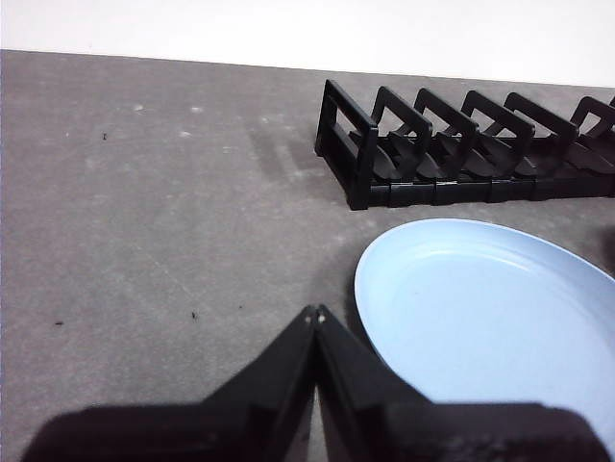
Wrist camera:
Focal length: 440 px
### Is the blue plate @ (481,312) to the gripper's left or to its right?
Right, as far as I can tell.

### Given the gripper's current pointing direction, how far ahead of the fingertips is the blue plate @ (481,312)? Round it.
Around 15 centimeters to go.

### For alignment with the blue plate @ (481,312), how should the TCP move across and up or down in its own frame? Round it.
The gripper should go 11 centimeters to the right and 9 centimeters down.

